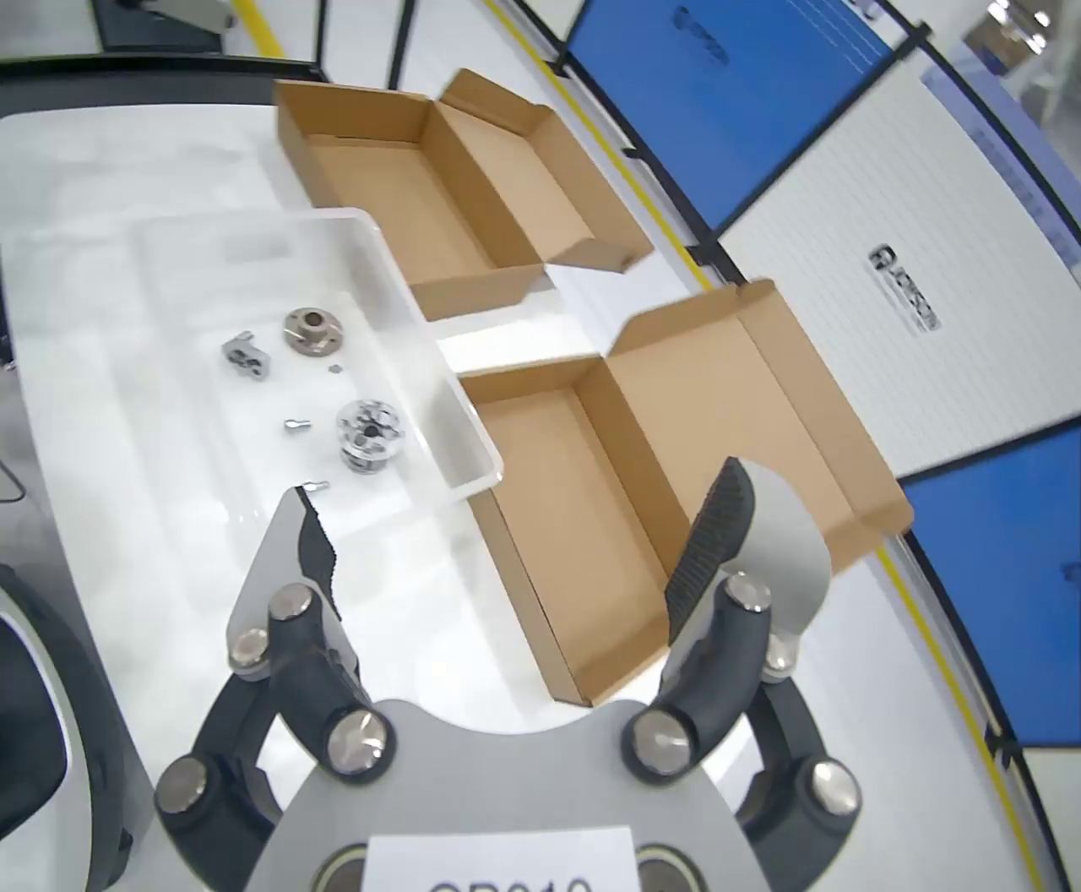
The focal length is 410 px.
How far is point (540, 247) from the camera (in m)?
0.516
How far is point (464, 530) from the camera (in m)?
0.402
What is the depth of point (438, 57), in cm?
165.4
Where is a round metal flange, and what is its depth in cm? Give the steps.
Position in the image: (313, 333)
Endpoints: (313, 307), (313, 356)
Size in pixels = 356 - 307 = 49 px
Physical size ≈ 5.0 cm
Depth = focal length * physical size / size in pixels = 410 * 5.0 / 49 = 41.8 cm
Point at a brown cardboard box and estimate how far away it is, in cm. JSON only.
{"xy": [613, 450], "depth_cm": 50.8}
